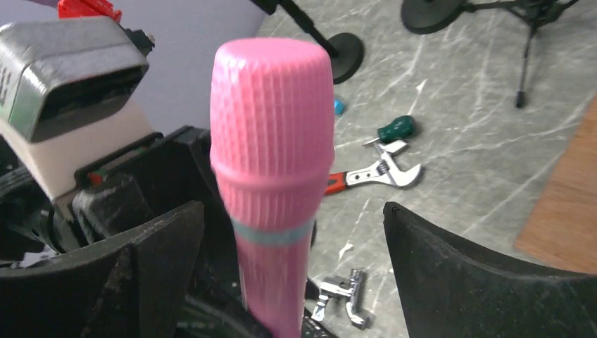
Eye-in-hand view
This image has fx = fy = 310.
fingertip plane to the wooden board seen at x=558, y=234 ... 8.2 cm.
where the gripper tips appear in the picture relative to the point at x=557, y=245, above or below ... Above.
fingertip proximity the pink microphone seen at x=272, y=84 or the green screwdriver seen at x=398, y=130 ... The pink microphone.
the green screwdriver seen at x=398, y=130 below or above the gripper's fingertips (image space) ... Above.
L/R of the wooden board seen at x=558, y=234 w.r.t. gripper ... Right.
